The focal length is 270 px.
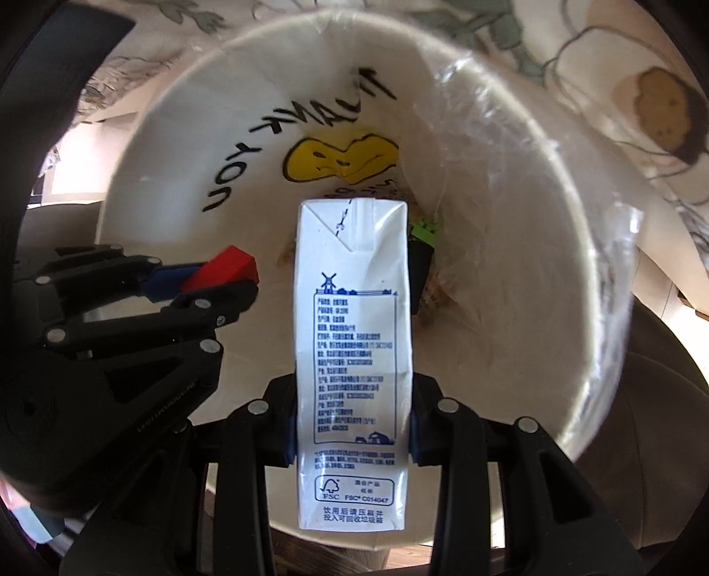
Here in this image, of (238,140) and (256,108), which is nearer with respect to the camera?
(256,108)

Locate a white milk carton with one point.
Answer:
(355, 355)

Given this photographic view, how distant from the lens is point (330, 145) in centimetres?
17.1

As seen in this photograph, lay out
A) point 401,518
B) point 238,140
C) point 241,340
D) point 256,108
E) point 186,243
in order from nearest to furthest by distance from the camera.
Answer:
point 401,518 → point 256,108 → point 238,140 → point 186,243 → point 241,340

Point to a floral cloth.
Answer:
(643, 102)

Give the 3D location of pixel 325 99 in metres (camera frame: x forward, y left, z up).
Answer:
(0.110, 0.013, 0.094)

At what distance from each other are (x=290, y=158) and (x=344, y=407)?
0.602 ft

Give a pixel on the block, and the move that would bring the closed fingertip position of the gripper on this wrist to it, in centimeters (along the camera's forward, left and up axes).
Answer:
(226, 266), offset (0.3, 6.7, 4.9)

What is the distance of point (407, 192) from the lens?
0.24 m

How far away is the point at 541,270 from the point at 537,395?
0.04 m

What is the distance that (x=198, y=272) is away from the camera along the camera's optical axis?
0.418ft

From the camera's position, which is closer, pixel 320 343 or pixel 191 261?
pixel 320 343

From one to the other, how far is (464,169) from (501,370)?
0.309 feet

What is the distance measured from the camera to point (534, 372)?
83 millimetres

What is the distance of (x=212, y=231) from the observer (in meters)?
0.20

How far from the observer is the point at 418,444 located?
67 mm

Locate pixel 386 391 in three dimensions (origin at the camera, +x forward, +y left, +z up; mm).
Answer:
(81, -11, -32)

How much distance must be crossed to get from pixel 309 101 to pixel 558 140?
116 millimetres

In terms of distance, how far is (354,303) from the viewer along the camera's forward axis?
86 mm

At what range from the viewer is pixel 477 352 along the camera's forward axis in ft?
0.50
